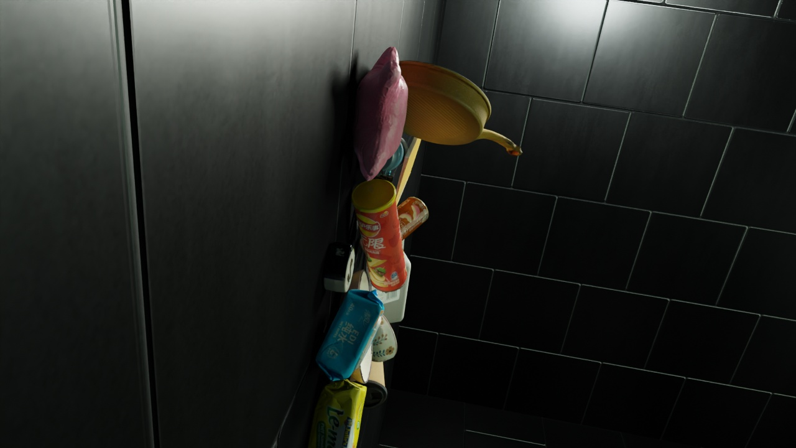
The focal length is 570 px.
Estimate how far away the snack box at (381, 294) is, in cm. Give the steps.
Edge pixels: (359, 282), (408, 282)
Physical size across the view ≈ 10.7 cm
Size in the image = 408 - 359 = 49 px
Distance from the camera = focal length × physical size / size in the image = 570 × 10.7 / 49 = 124.5 cm
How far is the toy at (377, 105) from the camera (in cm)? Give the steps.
Edge pixels: (386, 49), (374, 178)
Physical size across the view ≈ 18.5 cm
Size in the image = √((386 - 374)² + (178 - 49)²) = 130 px
Distance from the camera = focal length × physical size / size in the image = 570 × 18.5 / 130 = 81.1 cm
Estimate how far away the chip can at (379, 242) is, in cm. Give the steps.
Edge pixels: (371, 179), (390, 291)
Physical size across the view ≈ 19.2 cm
Size in the image = √((390 - 371)² + (291 - 179)²) = 114 px
Distance from the camera = focal length × physical size / size in the image = 570 × 19.2 / 114 = 96.0 cm
